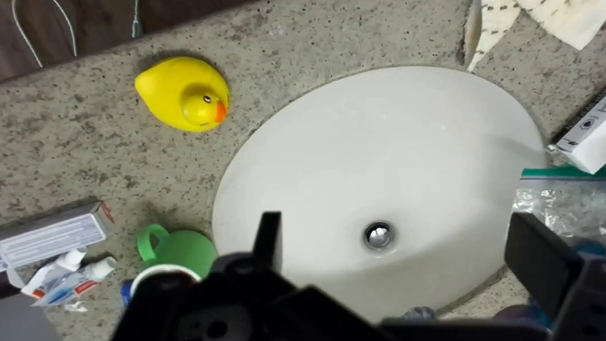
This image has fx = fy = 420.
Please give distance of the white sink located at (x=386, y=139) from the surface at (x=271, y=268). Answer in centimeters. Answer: I get 40.5 centimetres.
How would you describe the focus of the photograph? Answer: The image is slightly soft, yet the main objects remain clearly recognisable.
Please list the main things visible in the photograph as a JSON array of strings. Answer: ["yellow rubber duck", "white oval sink", "metal drain", "green mug", "tubes", "boxes", "clear plastic bag", "patterned cream-coloured cloth or paper", "cable", "black gripper"]
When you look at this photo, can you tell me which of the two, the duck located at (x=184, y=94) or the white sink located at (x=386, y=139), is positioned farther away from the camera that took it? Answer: My answer is the white sink.
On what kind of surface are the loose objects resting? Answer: They are resting on a speckled, stone-like countertop.
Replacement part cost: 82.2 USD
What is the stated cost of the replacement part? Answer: 82.2 USD
